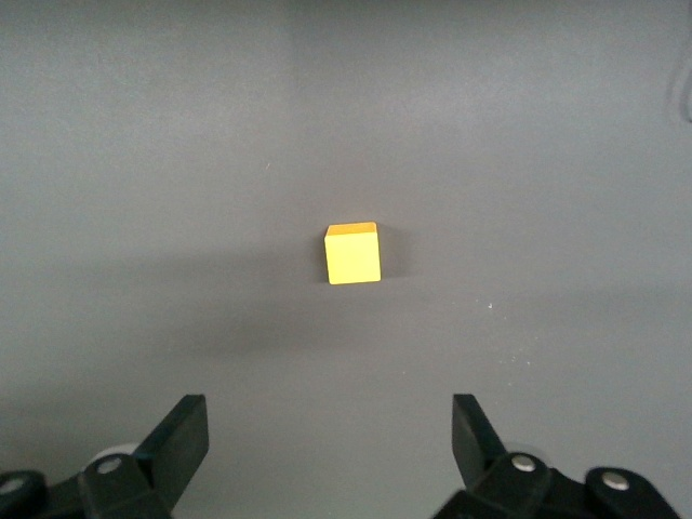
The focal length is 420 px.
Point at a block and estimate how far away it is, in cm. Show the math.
Location: (351, 245)
Edge pixels: (350, 224), (354, 282)
Size in pixels = √((354 − 350)² + (282 − 224)²) = 58 px
Physical size ≈ 5.9 cm
Depth = focal length × physical size / size in pixels = 420 × 5.9 / 58 = 42.7 cm
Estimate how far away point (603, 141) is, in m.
0.42
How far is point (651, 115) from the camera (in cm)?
41.1
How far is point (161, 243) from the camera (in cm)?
45.8
